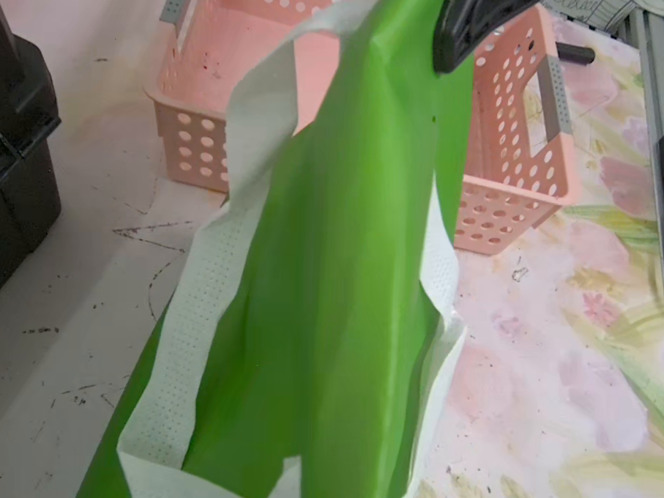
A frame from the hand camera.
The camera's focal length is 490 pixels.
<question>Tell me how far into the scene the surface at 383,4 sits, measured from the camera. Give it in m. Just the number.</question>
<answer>0.111</answer>
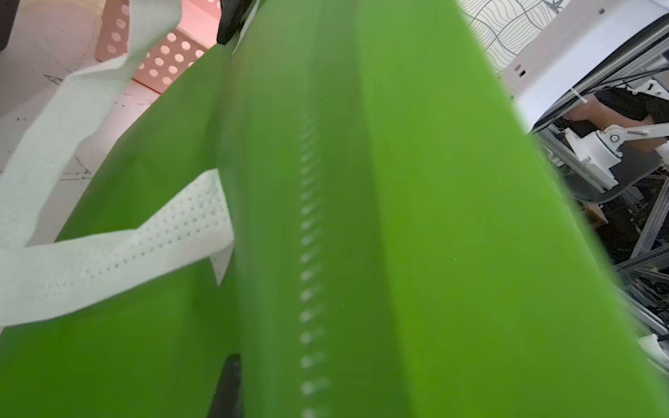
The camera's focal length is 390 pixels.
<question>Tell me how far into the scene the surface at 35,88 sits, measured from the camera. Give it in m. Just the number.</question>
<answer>0.280</answer>
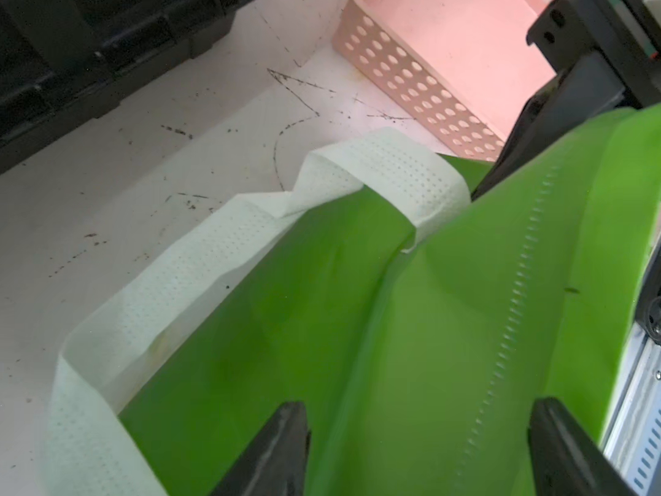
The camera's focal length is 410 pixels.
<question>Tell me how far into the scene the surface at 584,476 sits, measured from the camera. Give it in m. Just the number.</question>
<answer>0.068</answer>
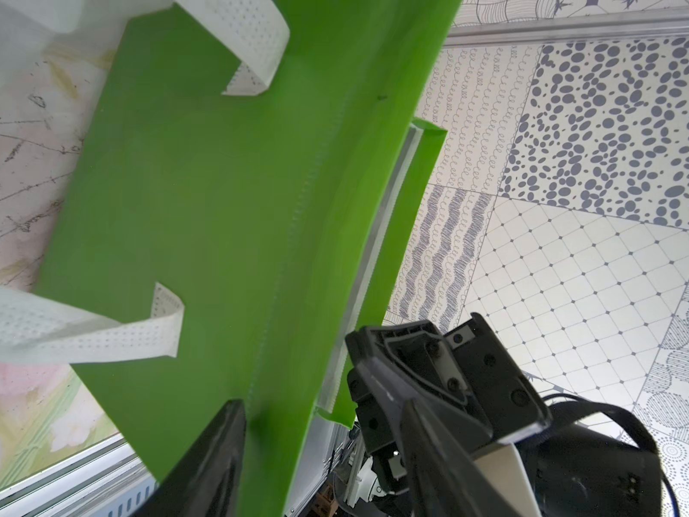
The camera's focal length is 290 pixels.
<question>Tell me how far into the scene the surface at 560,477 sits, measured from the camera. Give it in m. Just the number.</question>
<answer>0.193</answer>
